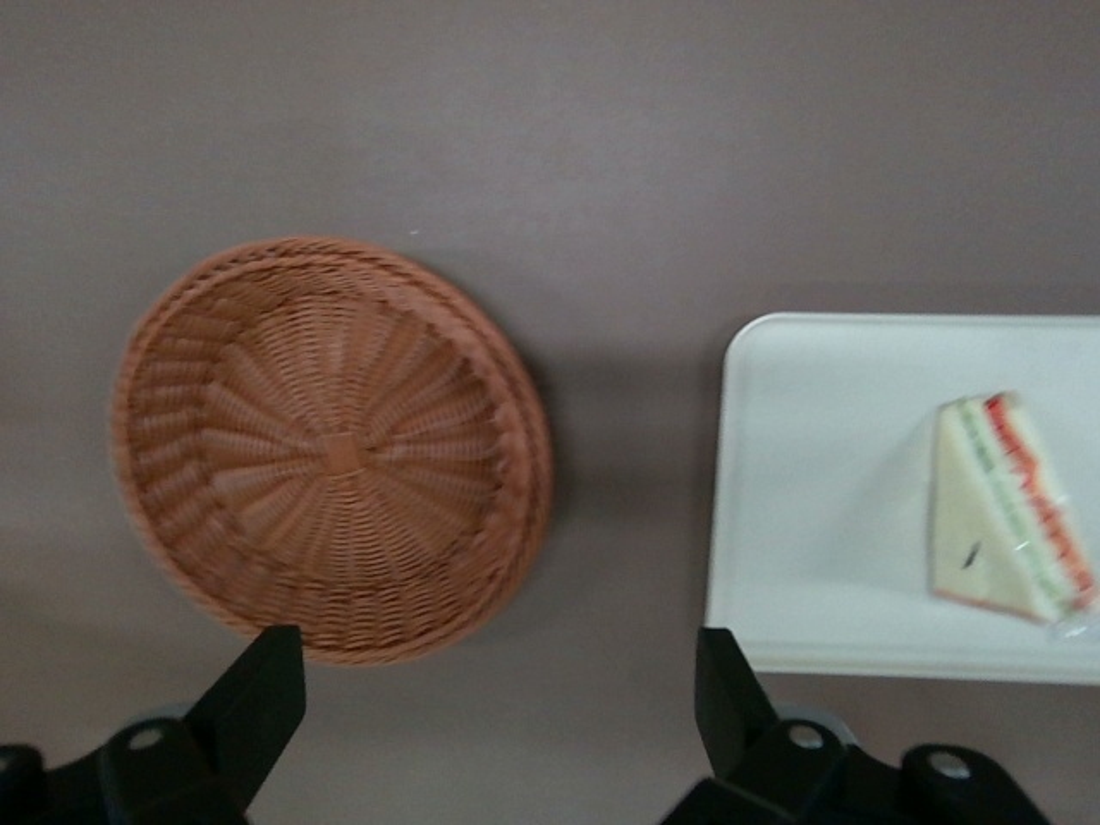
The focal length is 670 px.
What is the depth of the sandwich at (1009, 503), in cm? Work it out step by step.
Real size: about 14.5 cm
Endpoints: (1004, 394), (1016, 615)
Apparent size = sqrt((1016 - 1004)^2 + (615 - 394)^2) = 221 px
Distance = focal length * real size / apparent size = 670 * 14.5 / 221 = 44.0 cm
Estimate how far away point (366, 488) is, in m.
0.482
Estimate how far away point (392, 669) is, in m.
0.529
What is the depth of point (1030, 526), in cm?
40.0
